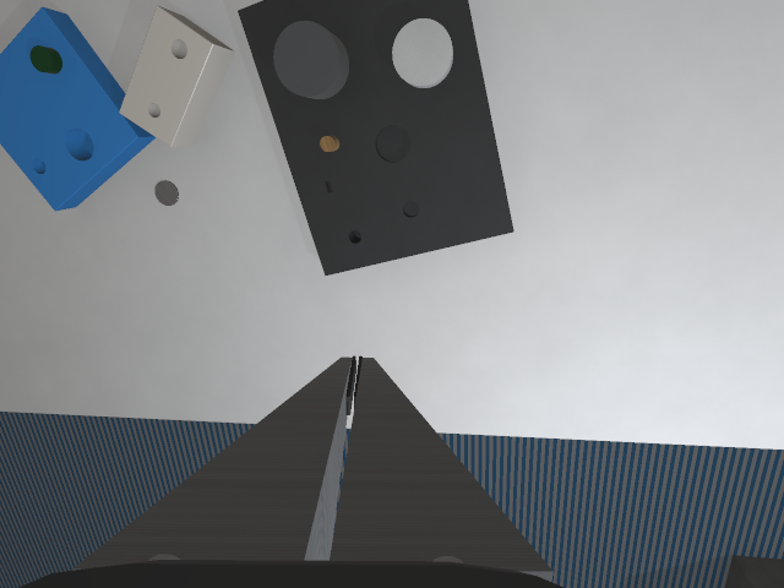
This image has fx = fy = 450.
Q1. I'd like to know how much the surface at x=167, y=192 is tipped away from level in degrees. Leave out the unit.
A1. 0

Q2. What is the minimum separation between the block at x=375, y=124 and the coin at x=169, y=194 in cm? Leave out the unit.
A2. 12.4

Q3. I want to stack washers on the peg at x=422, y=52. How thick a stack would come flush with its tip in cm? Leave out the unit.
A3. 1.8

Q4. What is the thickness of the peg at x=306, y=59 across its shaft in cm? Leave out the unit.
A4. 4.9

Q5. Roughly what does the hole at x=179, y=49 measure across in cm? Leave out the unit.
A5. 1.4

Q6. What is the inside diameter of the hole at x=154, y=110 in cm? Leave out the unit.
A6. 1.1

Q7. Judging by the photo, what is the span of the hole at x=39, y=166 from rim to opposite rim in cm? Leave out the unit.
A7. 1.4

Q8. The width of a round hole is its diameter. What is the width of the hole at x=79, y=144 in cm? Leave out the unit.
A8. 2.8

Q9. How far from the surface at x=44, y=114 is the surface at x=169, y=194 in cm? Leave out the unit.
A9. 11.7

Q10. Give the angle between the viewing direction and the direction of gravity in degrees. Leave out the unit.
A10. 21

